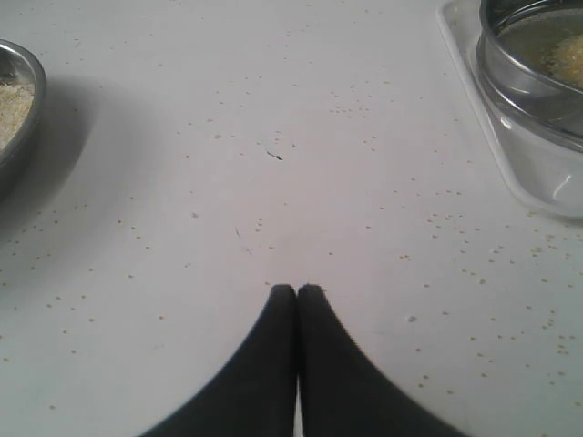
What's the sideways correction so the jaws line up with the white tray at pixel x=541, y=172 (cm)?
Right 16.3 cm.
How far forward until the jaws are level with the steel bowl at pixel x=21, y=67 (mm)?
276 mm.
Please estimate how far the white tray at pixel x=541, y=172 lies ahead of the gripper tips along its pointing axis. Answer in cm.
18.4 cm.
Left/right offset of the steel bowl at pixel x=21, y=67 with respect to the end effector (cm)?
Left 21.8 cm.
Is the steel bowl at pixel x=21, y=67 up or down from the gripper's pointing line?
Up.
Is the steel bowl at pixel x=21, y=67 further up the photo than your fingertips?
Yes.
